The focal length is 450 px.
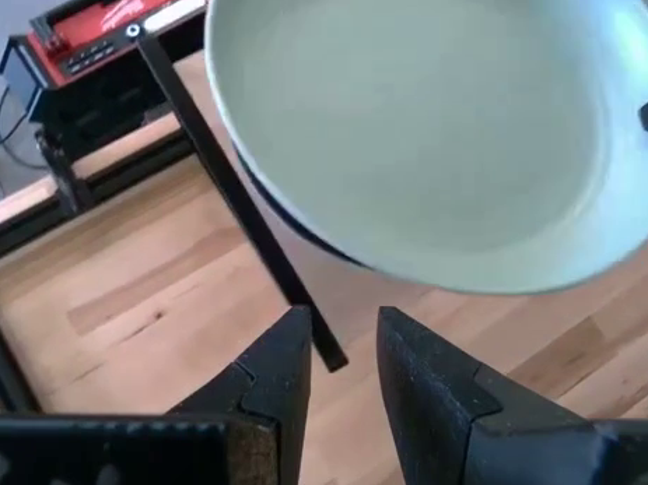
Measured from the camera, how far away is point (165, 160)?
15.73 inches

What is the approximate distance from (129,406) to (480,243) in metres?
0.319

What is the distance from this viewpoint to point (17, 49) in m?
0.866

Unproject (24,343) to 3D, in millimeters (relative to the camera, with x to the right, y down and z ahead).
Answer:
(-251, 84, 366)

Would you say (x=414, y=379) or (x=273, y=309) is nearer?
(x=414, y=379)

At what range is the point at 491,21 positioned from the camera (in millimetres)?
215

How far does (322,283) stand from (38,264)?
0.247 meters

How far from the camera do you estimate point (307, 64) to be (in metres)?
0.188

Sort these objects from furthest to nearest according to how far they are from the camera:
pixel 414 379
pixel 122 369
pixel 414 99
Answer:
pixel 122 369, pixel 414 99, pixel 414 379

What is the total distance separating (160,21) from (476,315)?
0.870 metres

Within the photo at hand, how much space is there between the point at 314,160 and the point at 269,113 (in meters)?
0.025

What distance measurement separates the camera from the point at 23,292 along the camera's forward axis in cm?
37.3

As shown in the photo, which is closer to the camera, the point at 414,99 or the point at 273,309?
the point at 414,99

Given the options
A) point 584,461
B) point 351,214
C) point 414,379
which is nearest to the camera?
point 584,461

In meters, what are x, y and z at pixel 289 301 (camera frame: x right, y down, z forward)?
(-0.018, 0.029, 0.225)

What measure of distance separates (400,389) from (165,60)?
0.729 feet

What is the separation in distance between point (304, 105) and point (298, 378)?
136 millimetres

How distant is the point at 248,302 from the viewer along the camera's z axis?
39.5 cm

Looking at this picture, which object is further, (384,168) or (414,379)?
(384,168)

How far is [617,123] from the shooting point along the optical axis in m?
0.209

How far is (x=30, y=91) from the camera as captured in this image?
0.877 meters

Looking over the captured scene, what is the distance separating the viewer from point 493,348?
414 millimetres

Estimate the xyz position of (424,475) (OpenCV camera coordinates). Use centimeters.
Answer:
(1.7, 3.9, 7.5)
